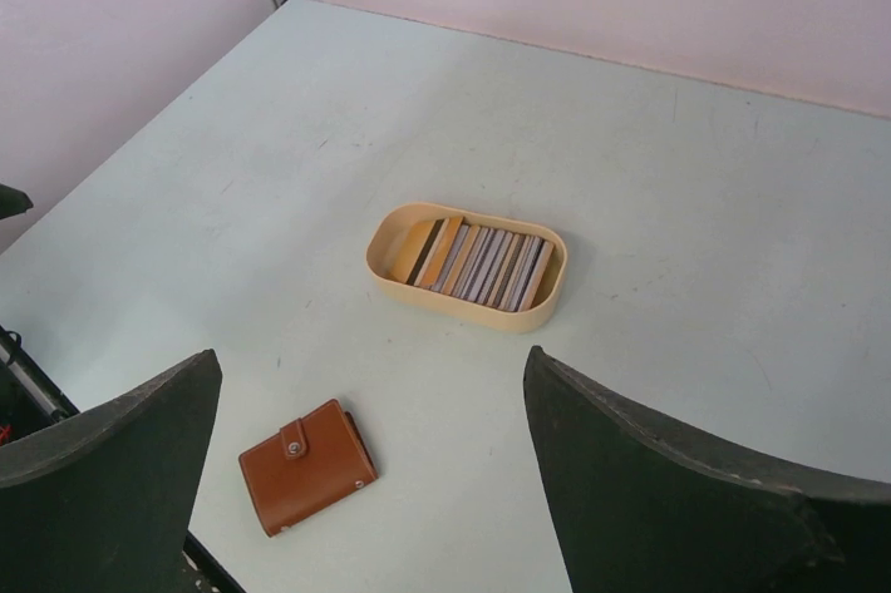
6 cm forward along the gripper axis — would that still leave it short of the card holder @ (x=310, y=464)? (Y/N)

Y.

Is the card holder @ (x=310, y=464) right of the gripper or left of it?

Left.

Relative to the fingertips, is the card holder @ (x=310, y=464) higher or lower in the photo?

Lower.

